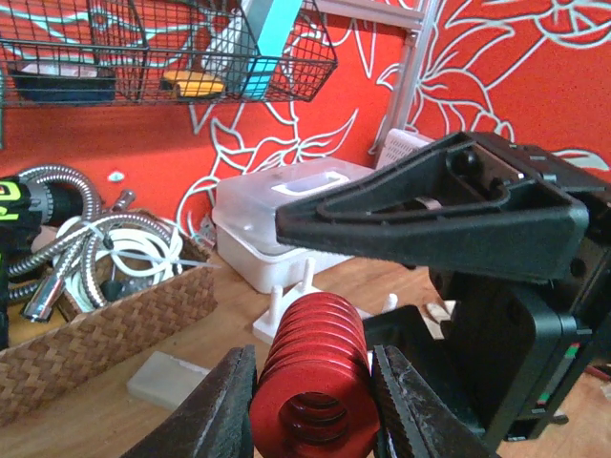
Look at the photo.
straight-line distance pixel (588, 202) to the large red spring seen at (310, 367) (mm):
90
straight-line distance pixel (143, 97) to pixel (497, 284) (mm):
354
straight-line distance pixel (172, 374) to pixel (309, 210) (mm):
346
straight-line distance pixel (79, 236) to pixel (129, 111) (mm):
195
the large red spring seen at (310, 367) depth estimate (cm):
7.9
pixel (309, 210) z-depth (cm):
11.6
